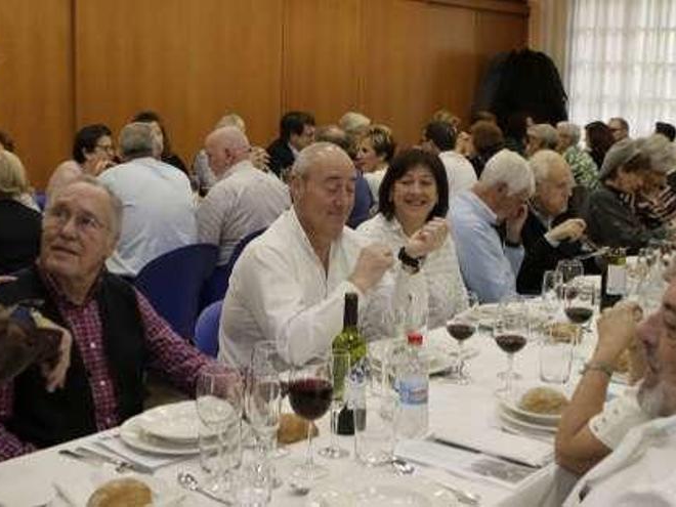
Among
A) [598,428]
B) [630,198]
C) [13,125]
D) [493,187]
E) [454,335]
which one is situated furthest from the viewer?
[13,125]

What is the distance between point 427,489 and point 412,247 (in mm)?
1763

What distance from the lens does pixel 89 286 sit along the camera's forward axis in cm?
269

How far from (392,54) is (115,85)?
3.80m

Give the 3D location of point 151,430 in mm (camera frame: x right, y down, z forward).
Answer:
(-413, 392, 2172)

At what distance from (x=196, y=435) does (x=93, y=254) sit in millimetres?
721

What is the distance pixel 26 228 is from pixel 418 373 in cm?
255

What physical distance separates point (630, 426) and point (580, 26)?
11557 millimetres

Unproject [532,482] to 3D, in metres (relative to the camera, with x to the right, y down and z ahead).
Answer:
(0.41, 0.48, 2.06)

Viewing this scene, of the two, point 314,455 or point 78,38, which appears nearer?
point 314,455

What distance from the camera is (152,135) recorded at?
5799mm

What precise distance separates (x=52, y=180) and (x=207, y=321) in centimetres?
256

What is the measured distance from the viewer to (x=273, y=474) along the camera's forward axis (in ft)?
6.67

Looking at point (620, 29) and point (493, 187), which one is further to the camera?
point (620, 29)

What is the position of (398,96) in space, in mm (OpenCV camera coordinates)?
(719, -1848, 11528)

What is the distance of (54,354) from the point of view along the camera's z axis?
2.17 meters

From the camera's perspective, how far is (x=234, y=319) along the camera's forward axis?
3230 mm

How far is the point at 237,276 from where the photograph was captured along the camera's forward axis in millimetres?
3229

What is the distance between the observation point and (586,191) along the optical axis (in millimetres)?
6766

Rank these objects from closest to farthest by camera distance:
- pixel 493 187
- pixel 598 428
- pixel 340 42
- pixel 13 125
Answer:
pixel 598 428, pixel 493 187, pixel 13 125, pixel 340 42

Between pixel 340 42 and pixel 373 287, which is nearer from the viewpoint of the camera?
pixel 373 287

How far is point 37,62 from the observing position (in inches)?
321

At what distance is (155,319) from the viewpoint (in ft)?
9.40
